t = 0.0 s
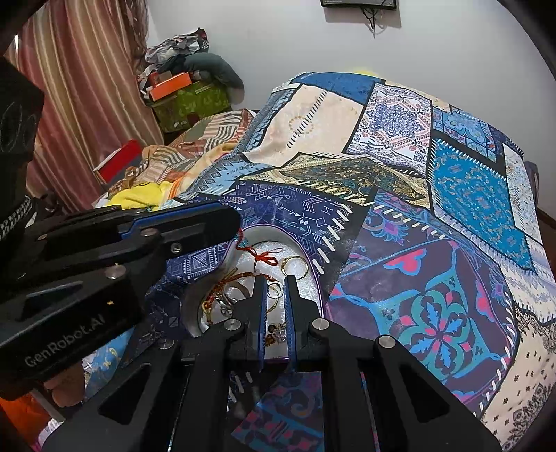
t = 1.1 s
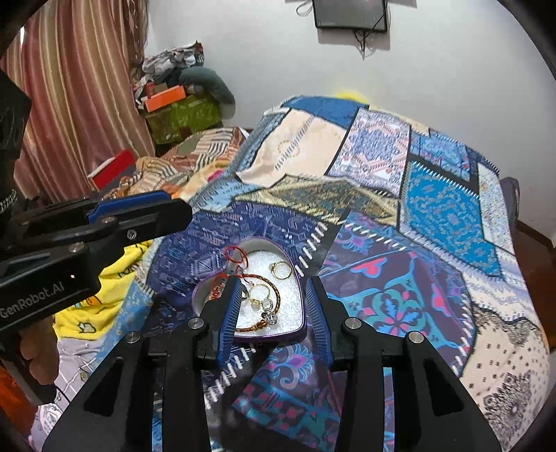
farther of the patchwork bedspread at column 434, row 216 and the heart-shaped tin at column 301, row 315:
patchwork bedspread
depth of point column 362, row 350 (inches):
2.4
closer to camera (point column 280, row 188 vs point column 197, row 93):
point column 280, row 188
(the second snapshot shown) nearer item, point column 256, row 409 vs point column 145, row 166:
point column 256, row 409
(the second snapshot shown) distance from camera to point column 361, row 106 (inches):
21.6
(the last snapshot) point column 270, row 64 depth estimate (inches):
43.8
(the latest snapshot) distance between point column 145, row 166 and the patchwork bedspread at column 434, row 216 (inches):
41.5
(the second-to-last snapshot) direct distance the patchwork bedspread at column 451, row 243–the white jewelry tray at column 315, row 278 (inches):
5.5
